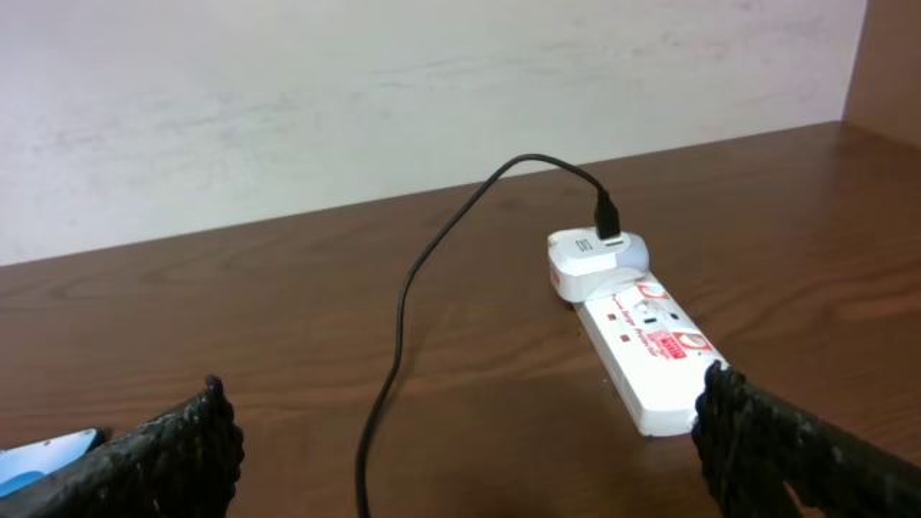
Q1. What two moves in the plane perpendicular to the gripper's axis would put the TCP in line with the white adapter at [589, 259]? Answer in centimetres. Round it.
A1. 9 centimetres right, then 7 centimetres down

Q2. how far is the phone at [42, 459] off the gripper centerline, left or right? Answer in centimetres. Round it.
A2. 28 centimetres left

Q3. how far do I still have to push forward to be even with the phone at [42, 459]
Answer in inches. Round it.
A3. Approx. 6 inches

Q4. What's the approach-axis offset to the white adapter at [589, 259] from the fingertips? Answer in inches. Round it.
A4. Approx. 9 inches

